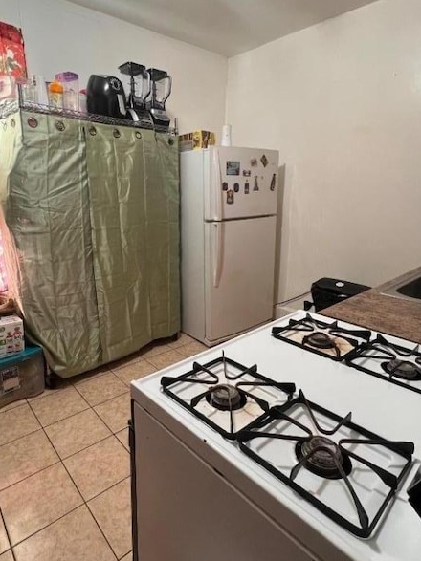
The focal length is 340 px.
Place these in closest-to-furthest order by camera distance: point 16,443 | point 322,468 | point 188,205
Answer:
point 322,468, point 16,443, point 188,205

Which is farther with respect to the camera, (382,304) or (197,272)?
(197,272)

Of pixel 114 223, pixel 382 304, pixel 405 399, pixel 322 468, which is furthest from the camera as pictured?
pixel 114 223

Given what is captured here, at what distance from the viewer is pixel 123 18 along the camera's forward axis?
7.43 feet

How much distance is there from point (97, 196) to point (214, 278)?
99cm

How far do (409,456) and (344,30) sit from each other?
2695mm

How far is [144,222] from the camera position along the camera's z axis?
7.41 ft

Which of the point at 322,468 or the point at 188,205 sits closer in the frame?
the point at 322,468

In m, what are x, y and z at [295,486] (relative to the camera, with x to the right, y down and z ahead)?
(0.12, 0.29, 0.50)

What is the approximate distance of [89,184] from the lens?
192 centimetres

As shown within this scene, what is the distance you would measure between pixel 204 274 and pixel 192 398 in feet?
6.05

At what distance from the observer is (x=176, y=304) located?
8.71 ft

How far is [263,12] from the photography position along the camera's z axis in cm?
226

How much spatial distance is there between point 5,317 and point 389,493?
6.45 ft

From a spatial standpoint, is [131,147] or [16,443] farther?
[131,147]

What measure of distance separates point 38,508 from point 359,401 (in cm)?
133

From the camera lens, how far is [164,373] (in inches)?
31.1

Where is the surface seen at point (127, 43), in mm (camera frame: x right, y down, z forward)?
(-593, -1679, 2335)

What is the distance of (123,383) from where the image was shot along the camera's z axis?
2154 millimetres

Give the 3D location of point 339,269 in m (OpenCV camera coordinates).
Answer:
(0.96, -0.09, 2.70)

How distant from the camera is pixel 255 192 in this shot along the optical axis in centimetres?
257

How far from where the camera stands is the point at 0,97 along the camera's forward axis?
177 centimetres

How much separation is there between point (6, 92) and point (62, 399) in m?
1.77
